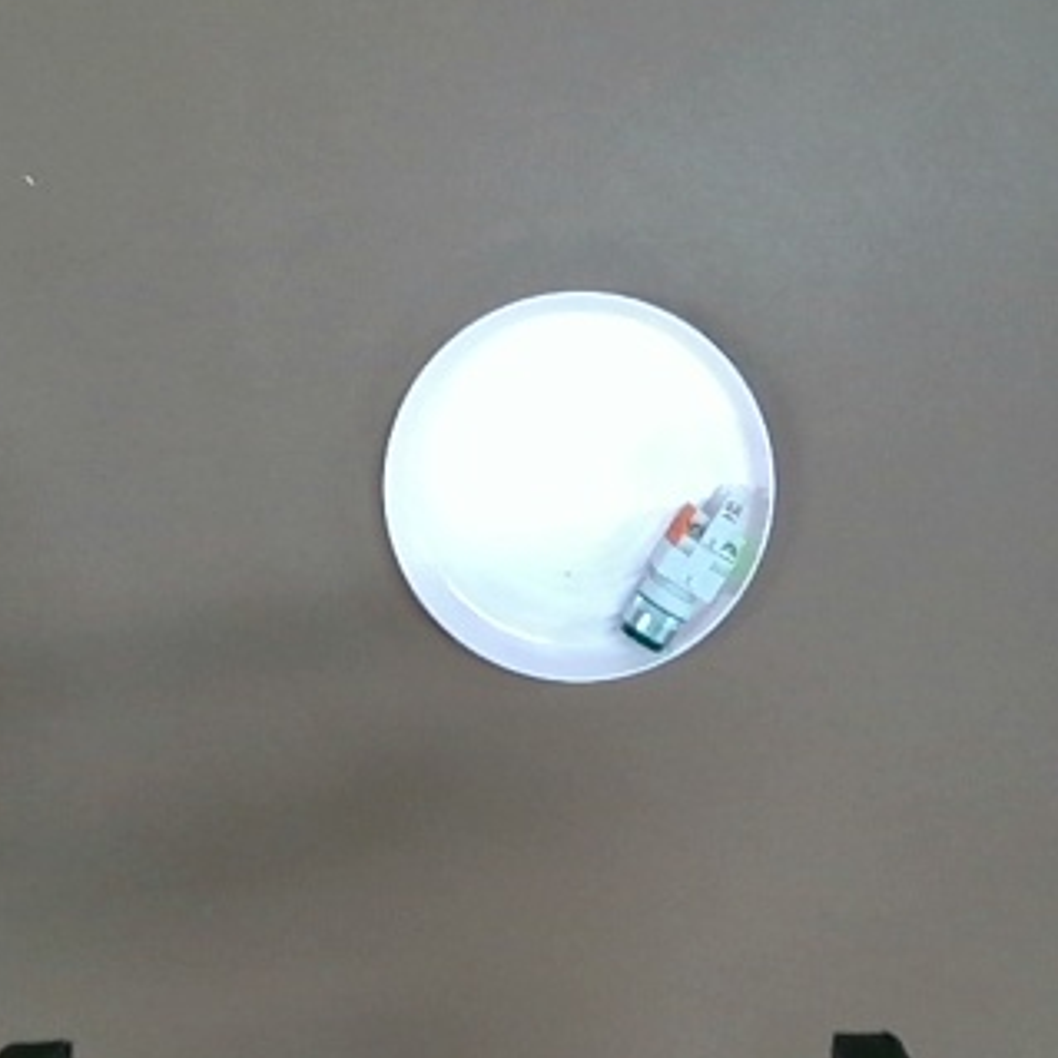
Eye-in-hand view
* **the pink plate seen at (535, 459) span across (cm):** 19
